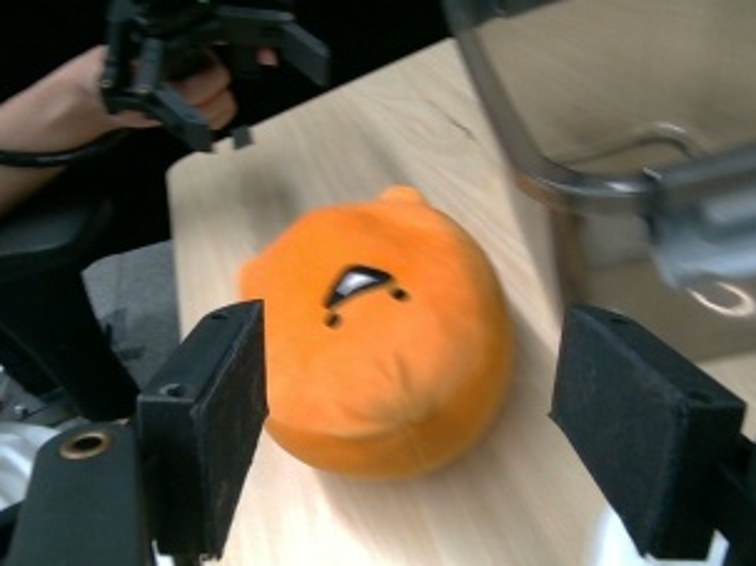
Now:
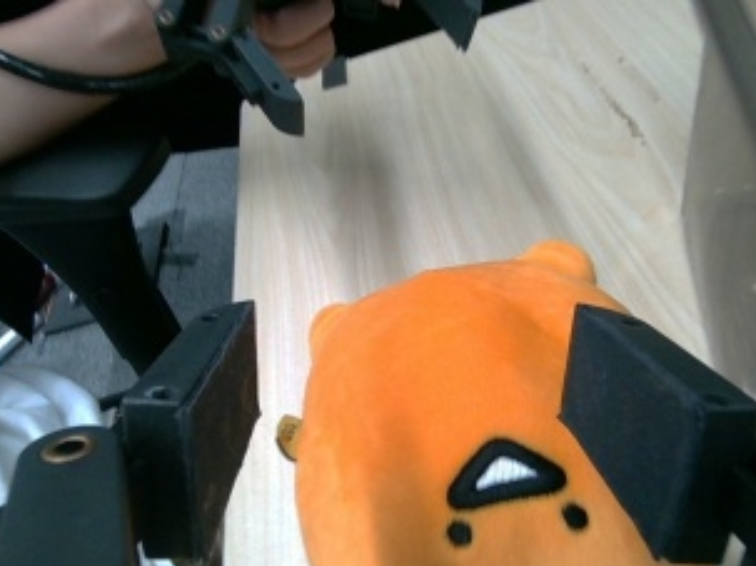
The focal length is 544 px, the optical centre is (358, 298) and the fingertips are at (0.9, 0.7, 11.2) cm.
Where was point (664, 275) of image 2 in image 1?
[500, 222]
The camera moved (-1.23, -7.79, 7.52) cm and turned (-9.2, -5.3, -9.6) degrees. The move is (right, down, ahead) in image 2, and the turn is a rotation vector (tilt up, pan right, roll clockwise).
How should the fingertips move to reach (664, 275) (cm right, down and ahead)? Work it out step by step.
Same point in image 1: (500, 222)
Lens distortion: small
With the camera's turn undone = (500, 222) rotated by (9.2, 5.3, 9.6) degrees = (580, 158)
Disparity in y = 158 - 275 = -117 px
Pixels from centre = 158 - 298 = -140 px
Depth = (focal length * move down - pixels from centre * move ahead) / disparity = (544 * (-7.79) - (-140) * 7.52) / (-117) = (-4237.76 - (-1052.8)) / (-117) = -3184.96 / (-117) = 27.2 cm
Right of the camera: about 15.4 cm
Down from the camera: about -1.2 cm
From the fingertips = (right, down, depth) - fingertips = (15.4, -1.2, 27.2) - (0.9, 0.7, 11.2) = (14.5, -1.9, 16.0) cm
Would the fingertips close on that exact spot? no
